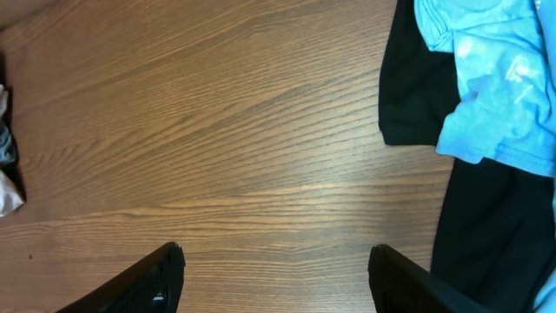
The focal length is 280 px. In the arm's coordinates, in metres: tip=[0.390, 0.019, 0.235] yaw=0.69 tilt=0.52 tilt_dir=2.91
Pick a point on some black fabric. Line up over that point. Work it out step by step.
Black fabric: at (418, 89)
Where the gripper would land: (345, 182)
Error right in the picture ≈ 0.074 m
Error up in the picture ≈ 0.099 m
Picture right, in the arm's axes = (cos(yaw), sin(yaw)) = (cos(0.69), sin(0.69)) = (0.771, 0.637)
Picture up, in the arm's axes = (-sin(yaw), cos(yaw)) = (-0.637, 0.771)
Move = error right * picture right + error up * picture up = 0.074 * (0.771, 0.637) + 0.099 * (-0.637, 0.771) = (-0.006, 0.123) m
Target = tip + move = (0.390, 0.019) + (-0.006, 0.123) = (0.384, 0.142) m
Length of the move = sqrt((-0.006)^2 + 0.123^2) = 0.123 m
Lined up before moving (within 0.02 m)? 0.123 >= 0.02, so no
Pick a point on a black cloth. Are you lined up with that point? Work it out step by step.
Black cloth: at (495, 242)
Where the gripper would land: (345, 182)
Error right in the picture ≈ 0.143 m
Error up in the picture ≈ -0.051 m
Picture right, in the arm's axes = (cos(yaw), sin(yaw)) = (cos(0.69), sin(0.69)) = (0.771, 0.637)
Picture up, in the arm's axes = (-sin(yaw), cos(yaw)) = (-0.637, 0.771)
Move = error right * picture right + error up * picture up = 0.143 * (0.771, 0.637) + (-0.051) * (-0.637, 0.771) = (0.143, 0.052) m
Target = tip + move = (0.390, 0.019) + (0.143, 0.052) = (0.533, 0.071) m
Length of the move = sqrt(0.143^2 + 0.052^2) = 0.152 m
Lined up (within 0.02 m)? 0.152 >= 0.02, so no
